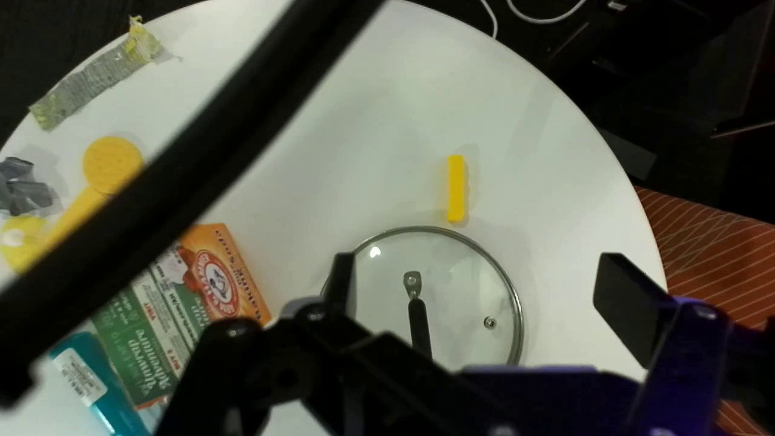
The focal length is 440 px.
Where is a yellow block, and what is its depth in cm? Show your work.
Location: (456, 188)
Opposite edges: (456, 155), (456, 221)
Size in pixels = 221 - 155 = 66 px
Real size: about 5.4 cm
Depth = focal length * real size / size in pixels = 440 * 5.4 / 66 = 36.0 cm
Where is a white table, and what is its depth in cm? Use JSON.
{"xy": [363, 152], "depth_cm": 36.7}
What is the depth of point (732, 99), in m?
1.132
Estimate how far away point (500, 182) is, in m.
0.367
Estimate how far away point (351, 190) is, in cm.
36.8
